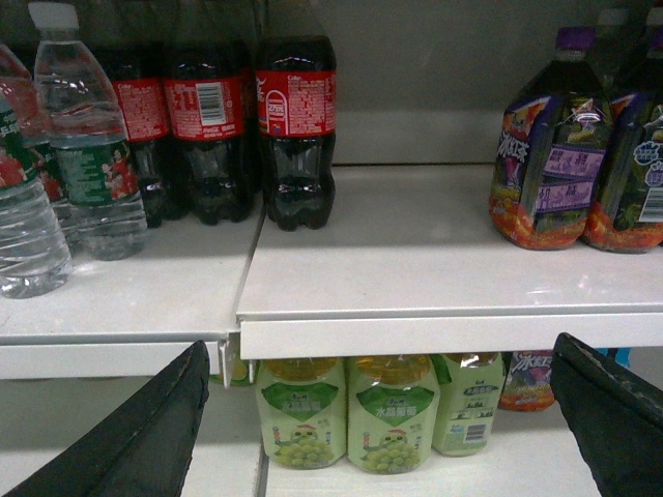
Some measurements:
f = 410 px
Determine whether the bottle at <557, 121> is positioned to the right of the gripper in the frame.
Yes.
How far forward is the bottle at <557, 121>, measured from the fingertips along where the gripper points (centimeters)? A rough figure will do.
29
